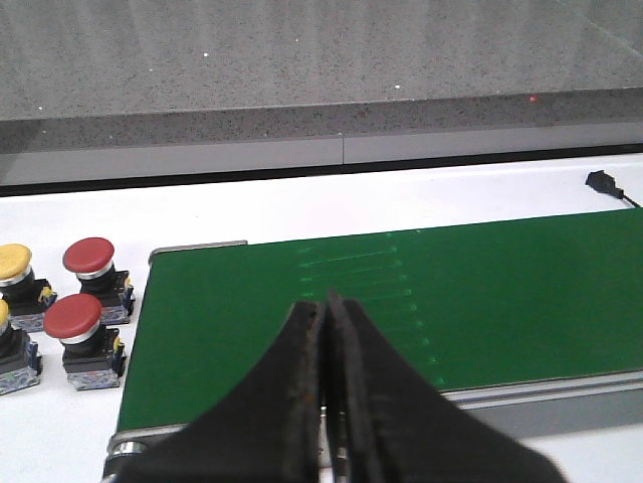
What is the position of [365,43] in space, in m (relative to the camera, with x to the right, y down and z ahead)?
(0.057, -0.235, 0.664)

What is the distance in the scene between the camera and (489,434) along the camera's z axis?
64 mm

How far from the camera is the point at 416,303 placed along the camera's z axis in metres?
0.355

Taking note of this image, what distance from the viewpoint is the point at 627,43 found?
648 millimetres

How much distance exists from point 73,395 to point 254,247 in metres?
0.175

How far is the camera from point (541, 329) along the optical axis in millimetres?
335

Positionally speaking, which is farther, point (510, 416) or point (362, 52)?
point (362, 52)

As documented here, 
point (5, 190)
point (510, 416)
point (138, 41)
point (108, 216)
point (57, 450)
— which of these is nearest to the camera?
point (510, 416)

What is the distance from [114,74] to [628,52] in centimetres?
63.6

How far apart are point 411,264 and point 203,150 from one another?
0.295m

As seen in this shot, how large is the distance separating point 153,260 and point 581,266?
13.10 inches

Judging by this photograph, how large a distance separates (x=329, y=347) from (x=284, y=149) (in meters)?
0.473

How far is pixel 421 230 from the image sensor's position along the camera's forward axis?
0.413m

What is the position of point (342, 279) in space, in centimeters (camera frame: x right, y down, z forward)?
(1.5, 4.6, 37.4)

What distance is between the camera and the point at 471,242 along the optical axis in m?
0.403

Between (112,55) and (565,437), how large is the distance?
641 millimetres

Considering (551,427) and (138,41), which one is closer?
(551,427)

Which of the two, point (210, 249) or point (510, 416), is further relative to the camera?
point (210, 249)

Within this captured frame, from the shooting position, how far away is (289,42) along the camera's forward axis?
668 millimetres

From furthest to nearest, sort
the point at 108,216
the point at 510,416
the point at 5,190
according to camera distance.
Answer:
1. the point at 5,190
2. the point at 108,216
3. the point at 510,416

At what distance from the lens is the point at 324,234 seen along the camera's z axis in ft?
1.690

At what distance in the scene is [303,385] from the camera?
78mm

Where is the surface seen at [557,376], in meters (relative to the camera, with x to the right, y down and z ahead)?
(0.145, 0.098, 0.308)
